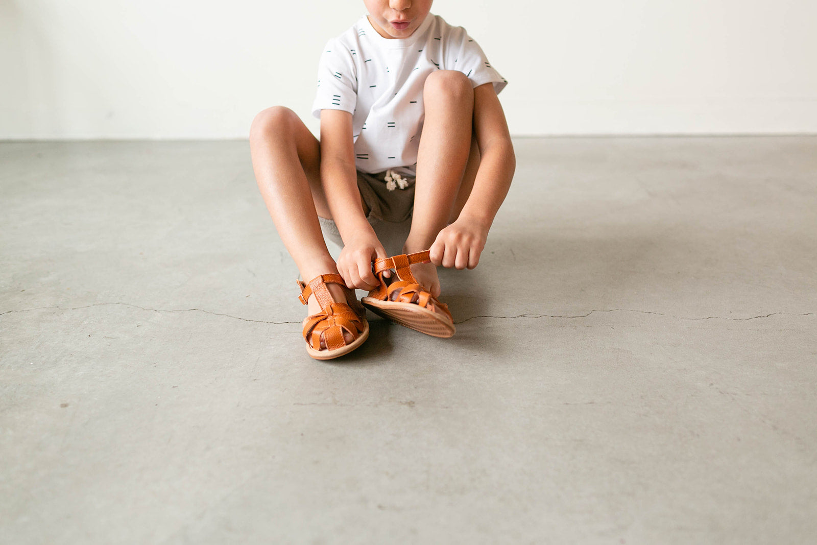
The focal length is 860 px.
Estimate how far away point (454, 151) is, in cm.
127.9
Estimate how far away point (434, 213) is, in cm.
126.5
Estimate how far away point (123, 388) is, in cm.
111.6
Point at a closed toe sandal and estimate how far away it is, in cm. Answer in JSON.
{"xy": [408, 298], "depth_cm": 115.6}
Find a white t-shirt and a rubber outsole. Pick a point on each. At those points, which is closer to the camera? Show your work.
White t-shirt: pixel (392, 85), depth ≈ 135.8 cm
Rubber outsole: pixel (412, 317), depth ≈ 115.4 cm
Depths: 115.4 < 135.8
Answer: rubber outsole
